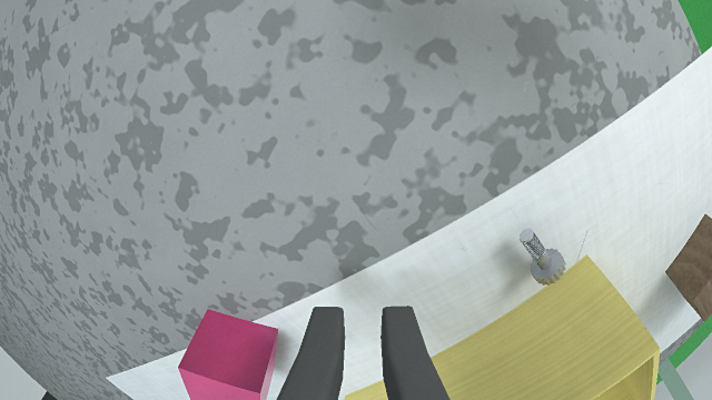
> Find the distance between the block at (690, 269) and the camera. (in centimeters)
Somewhere near 9.7 cm.
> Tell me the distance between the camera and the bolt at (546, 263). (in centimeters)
It's 9.8 cm away.
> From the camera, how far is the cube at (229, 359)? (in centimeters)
The cube at (229, 359) sits about 10.8 cm away.
